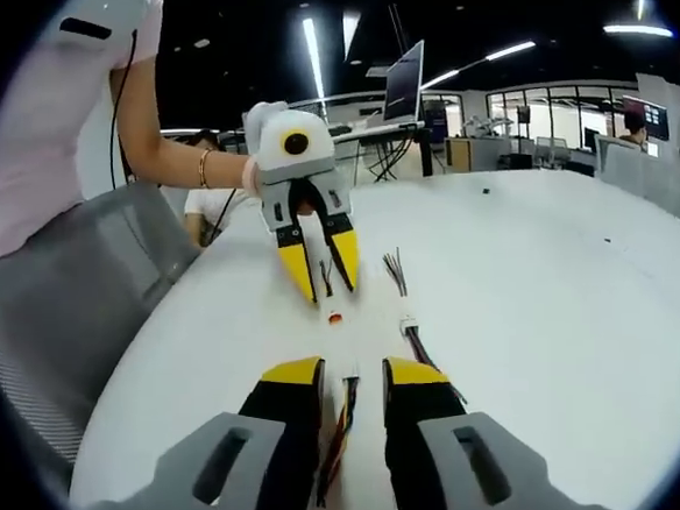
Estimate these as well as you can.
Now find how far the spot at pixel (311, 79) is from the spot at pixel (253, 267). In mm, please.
about 5408 millimetres
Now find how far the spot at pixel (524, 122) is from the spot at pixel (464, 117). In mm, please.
about 1953 millimetres
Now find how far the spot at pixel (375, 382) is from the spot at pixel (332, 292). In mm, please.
about 100 millimetres
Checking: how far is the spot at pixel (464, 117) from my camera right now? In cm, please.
about 475.6 centimetres
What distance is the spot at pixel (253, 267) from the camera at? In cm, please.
about 28.9 centimetres
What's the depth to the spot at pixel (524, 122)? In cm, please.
about 308.1 centimetres
